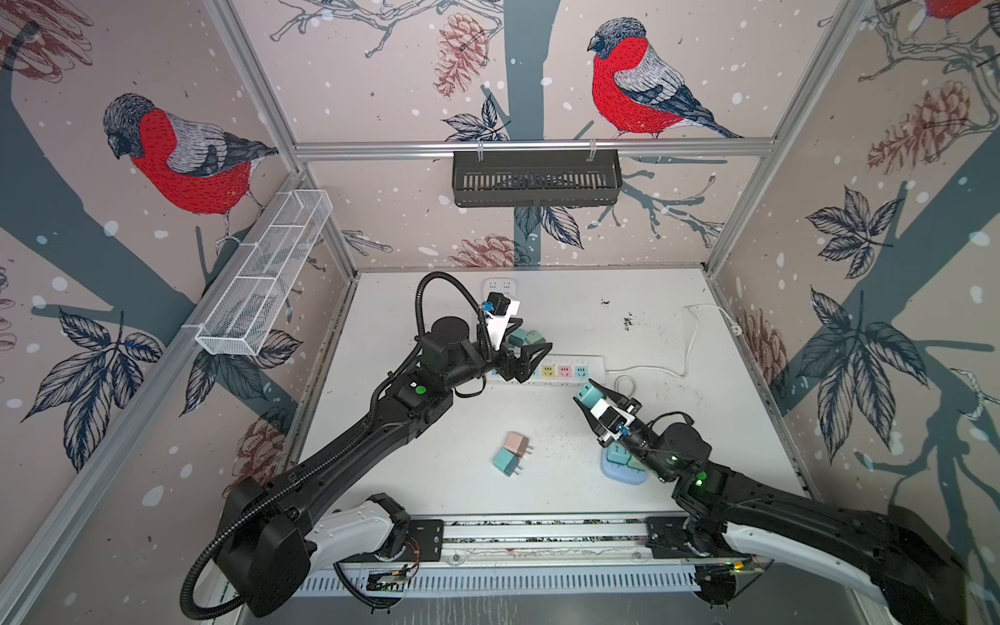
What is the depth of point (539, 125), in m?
0.94
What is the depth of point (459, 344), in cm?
55.4
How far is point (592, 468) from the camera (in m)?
0.84
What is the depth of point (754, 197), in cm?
103.8
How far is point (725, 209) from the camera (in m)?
1.11
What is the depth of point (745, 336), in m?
1.11
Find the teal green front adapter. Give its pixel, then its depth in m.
(509, 463), 0.822 m
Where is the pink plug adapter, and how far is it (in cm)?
(516, 444), 84.9 cm
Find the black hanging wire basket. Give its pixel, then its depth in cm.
(482, 179), 95.8 cm
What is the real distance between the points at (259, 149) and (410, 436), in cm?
76.1
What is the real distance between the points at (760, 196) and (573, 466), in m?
0.87
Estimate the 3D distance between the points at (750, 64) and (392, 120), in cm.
82.2
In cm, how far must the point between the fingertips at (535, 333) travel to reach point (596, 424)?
19.5
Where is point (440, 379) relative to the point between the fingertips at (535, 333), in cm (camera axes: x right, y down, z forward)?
-15.4, 5.8, -14.3
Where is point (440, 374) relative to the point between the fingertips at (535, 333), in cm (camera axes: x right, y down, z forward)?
-15.1, 4.8, -15.4
